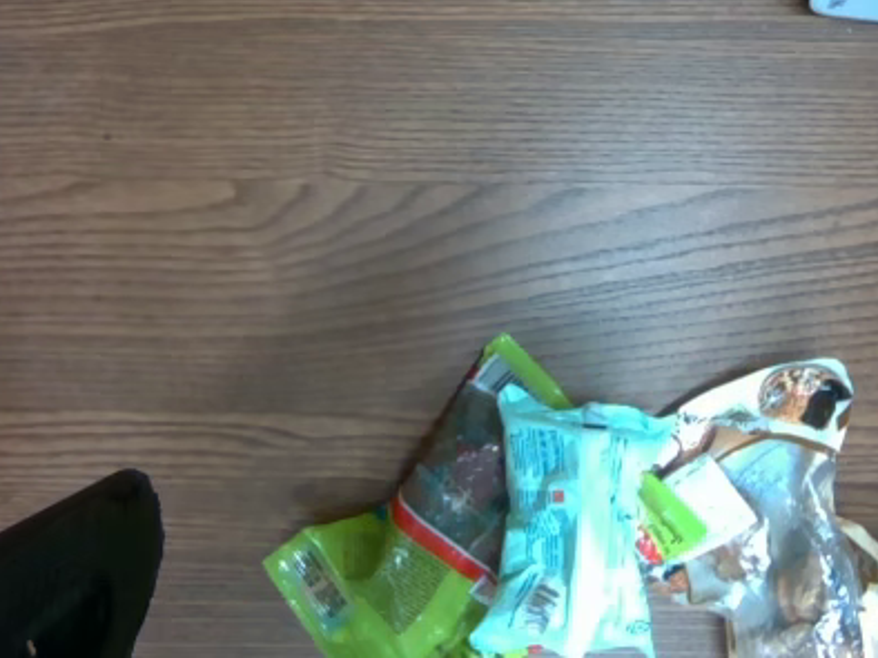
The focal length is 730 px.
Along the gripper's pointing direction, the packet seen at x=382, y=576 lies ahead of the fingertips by 165 millimeters.
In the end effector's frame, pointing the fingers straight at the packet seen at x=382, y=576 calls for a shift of 69 millimeters to the left and 207 millimeters down.
